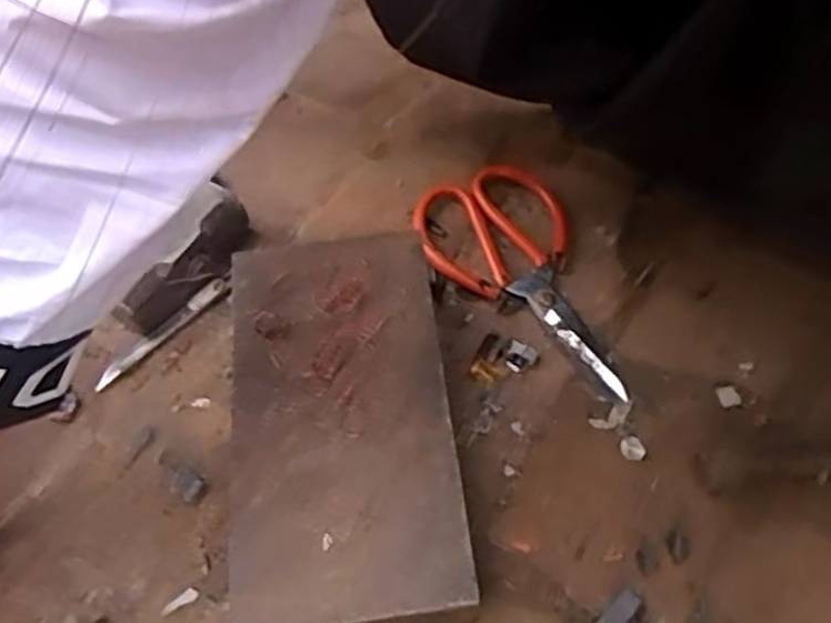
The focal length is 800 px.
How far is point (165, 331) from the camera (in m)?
0.531
